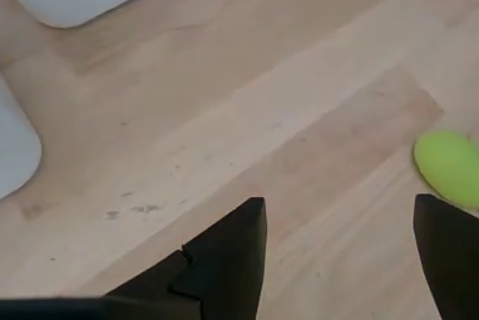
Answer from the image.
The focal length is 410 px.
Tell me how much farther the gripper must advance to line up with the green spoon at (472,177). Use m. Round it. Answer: approx. 0.14 meters
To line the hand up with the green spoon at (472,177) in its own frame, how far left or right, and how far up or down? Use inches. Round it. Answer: 4 inches right, then 2 inches down
